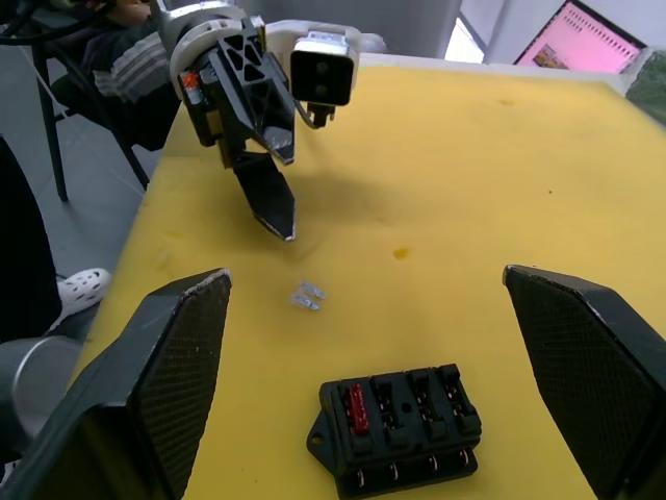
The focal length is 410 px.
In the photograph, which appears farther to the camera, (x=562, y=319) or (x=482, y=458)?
(x=482, y=458)

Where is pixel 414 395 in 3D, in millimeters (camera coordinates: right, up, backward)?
(36, -67, -183)

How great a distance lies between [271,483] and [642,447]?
0.148m

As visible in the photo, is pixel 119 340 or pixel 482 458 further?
pixel 482 458

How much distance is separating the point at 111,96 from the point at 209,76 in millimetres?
895

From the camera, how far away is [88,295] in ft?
3.500

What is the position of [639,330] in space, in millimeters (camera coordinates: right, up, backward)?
(50, -14, -66)

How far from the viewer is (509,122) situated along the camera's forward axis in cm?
43.1

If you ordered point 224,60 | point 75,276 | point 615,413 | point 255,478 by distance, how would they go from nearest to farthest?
point 615,413 < point 255,478 < point 224,60 < point 75,276

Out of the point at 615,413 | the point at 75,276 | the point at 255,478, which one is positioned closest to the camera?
the point at 615,413

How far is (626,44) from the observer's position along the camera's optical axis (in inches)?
31.87

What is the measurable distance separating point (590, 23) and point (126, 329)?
1132 mm

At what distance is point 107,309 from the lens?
0.719 ft

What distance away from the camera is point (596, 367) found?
2.70 inches

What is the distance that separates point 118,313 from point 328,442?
5.17 inches

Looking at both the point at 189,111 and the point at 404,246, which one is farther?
the point at 404,246

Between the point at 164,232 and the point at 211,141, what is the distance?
0.066 metres

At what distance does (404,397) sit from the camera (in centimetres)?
18.1

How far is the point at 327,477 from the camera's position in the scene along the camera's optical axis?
0.174 meters

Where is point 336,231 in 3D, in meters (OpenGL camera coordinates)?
(0.001, 0.010, -0.279)

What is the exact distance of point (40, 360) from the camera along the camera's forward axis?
0.335 m

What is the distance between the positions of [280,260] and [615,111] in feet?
1.532

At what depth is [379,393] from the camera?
179mm
